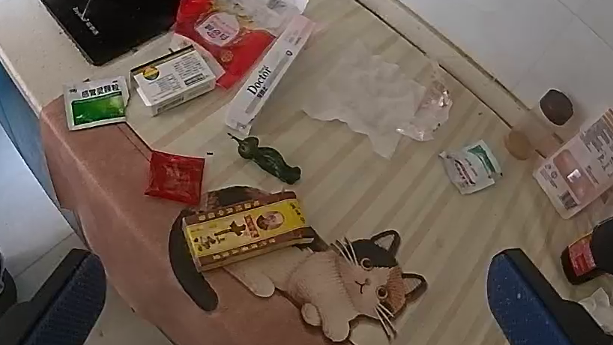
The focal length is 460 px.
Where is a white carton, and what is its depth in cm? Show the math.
Pixel: (173, 78)
Opposite edges: (139, 94), (206, 64)
Size in the image = √((206 - 139)² + (94 - 64)²) = 73 px
True size ≈ 9.7 cm
Depth = focal length · true size / size in the image = 460 · 9.7 / 73 = 61.1 cm
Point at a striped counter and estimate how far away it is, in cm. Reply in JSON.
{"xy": [443, 230], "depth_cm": 57.2}
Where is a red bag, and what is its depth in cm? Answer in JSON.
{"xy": [222, 33], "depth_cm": 65.1}
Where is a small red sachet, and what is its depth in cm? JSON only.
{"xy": [174, 174], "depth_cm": 51.4}
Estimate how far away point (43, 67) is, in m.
0.547
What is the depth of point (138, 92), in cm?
56.5
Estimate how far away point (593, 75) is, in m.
0.586
